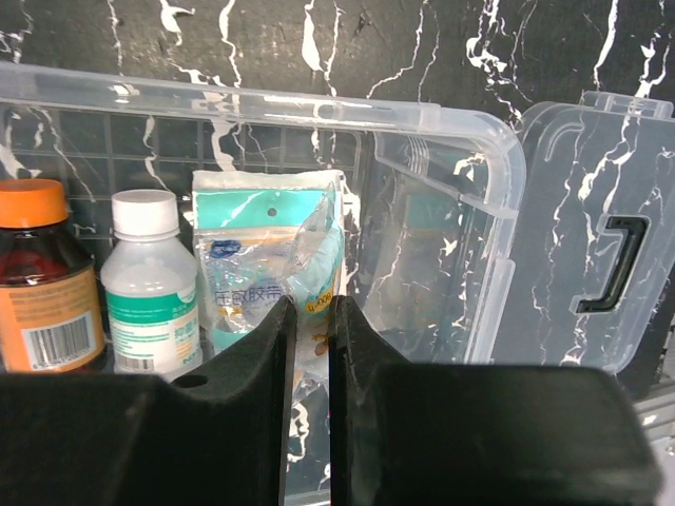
What depth would a depth sensor at the camera report for the spot at pixel column 489, row 338? No need to be exact. -> Along the camera's viewing axis, the spot at pixel column 489, row 338 is 17 cm out.
What depth would a depth sensor at the camera report for the spot at pixel column 263, row 341? No need to be exact. -> Along the camera's viewing axis, the spot at pixel column 263, row 341 is 10 cm out.
What depth would a depth sensor at the camera report for the spot at pixel column 195, row 376? No need to be exact. -> Along the camera's viewing axis, the spot at pixel column 195, row 376 is 8 cm out.
What depth would a depth sensor at the camera report for the spot at pixel column 295, row 211? No need to be exact. -> Along the camera's viewing axis, the spot at pixel column 295, row 211 is 23 cm out.
What depth would a depth sensor at the camera report for the spot at pixel column 561, row 26? No need to be exact. -> Along the camera's viewing axis, the spot at pixel column 561, row 26 is 25 cm out.
What depth would a depth sensor at the camera report for the spot at pixel column 2, row 364? No need to be exact. -> Along the camera's viewing axis, the spot at pixel column 2, row 364 is 20 cm out.
How far does the spot at pixel column 71, row 284 lie from the point of view of this shot? No need to be exact. -> The camera is separated from the spot at pixel column 71, row 284 by 19 cm.
